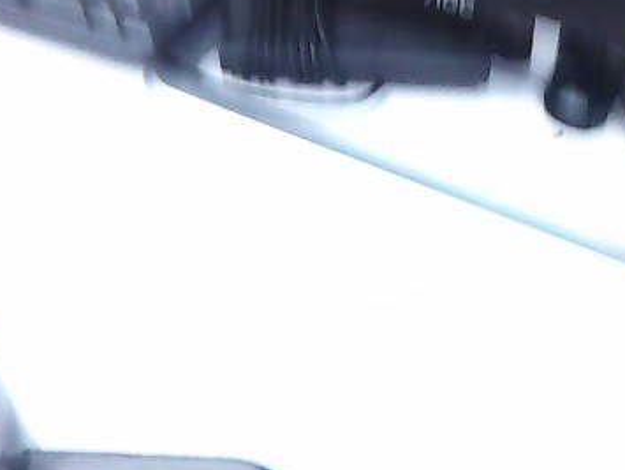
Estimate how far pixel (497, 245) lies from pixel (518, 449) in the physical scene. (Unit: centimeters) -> I'd say 10.1 cm.
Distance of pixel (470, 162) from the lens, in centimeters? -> Roughly 39.7 cm from the viewpoint.
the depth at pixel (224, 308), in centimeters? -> The camera is 32.7 cm from pixel (224, 308).
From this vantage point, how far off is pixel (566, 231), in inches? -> 14.3 in or so.
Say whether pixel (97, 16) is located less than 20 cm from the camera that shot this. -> No.
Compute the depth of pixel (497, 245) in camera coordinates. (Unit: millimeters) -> It's roughly 358 mm from the lens.
